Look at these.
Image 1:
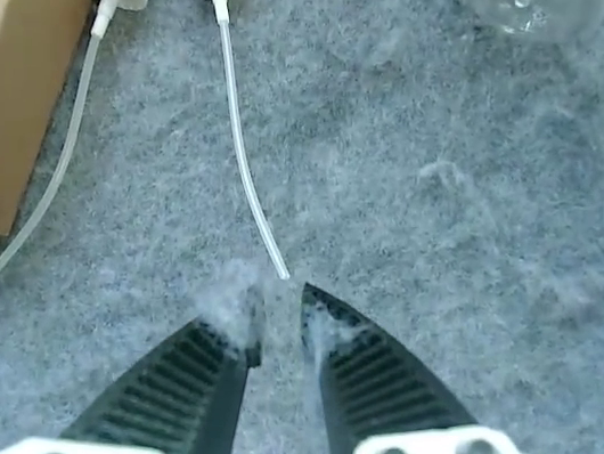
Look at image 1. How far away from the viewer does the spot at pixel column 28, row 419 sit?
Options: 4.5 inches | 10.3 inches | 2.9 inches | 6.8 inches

6.8 inches

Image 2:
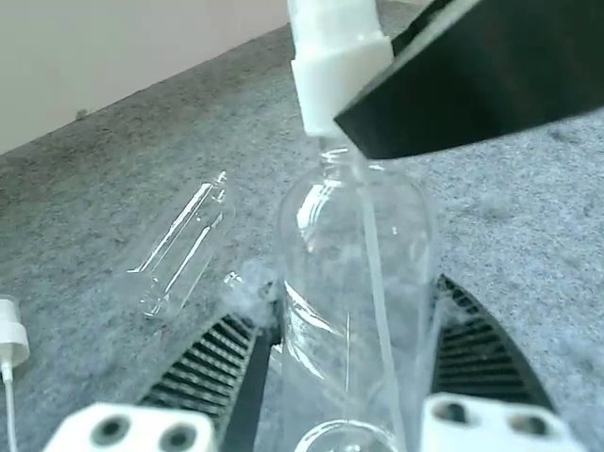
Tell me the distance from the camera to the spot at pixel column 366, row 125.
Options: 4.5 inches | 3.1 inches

3.1 inches

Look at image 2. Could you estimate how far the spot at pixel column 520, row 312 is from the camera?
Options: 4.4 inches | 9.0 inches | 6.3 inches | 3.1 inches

9.0 inches

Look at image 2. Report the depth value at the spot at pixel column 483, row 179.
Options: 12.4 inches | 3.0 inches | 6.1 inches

12.4 inches

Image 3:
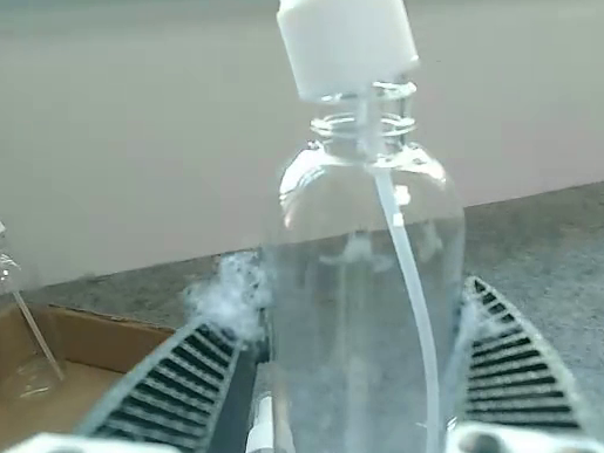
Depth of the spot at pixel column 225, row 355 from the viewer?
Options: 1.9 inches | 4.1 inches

4.1 inches

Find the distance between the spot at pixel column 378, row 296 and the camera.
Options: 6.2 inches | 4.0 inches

4.0 inches

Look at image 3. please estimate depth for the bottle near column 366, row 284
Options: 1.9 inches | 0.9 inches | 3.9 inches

3.9 inches

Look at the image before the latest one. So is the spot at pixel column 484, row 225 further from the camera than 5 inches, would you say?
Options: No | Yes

Yes

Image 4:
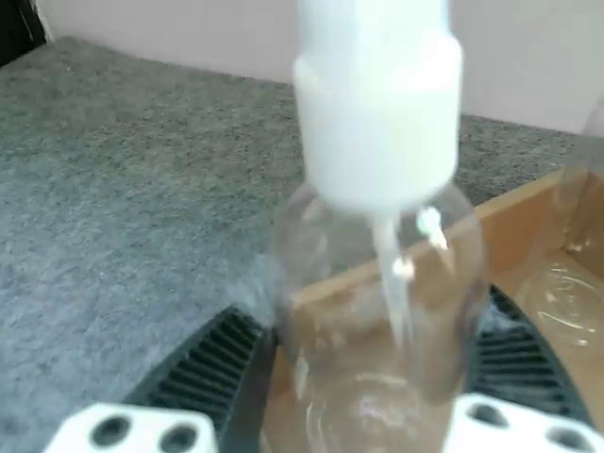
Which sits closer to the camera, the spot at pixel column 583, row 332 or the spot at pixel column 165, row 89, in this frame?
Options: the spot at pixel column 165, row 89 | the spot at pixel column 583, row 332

the spot at pixel column 583, row 332

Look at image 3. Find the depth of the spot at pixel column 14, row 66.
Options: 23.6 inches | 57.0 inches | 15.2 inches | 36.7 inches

15.2 inches

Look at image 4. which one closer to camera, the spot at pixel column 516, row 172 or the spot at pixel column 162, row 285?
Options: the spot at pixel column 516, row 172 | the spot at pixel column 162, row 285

the spot at pixel column 162, row 285

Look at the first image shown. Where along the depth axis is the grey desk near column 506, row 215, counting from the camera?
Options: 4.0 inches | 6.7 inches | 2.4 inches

6.7 inches

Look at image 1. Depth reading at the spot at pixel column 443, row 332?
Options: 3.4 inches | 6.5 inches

6.5 inches

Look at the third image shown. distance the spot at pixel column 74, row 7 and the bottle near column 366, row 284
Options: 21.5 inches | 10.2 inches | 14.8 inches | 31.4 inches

14.8 inches

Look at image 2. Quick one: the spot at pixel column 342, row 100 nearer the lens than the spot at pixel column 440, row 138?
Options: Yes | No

No

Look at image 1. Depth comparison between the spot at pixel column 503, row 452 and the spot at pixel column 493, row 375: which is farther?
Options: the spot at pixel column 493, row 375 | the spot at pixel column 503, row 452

the spot at pixel column 493, row 375

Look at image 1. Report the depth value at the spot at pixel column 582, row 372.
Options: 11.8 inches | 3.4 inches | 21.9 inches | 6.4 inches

6.4 inches

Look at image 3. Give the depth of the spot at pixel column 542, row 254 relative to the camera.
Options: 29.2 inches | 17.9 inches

17.9 inches

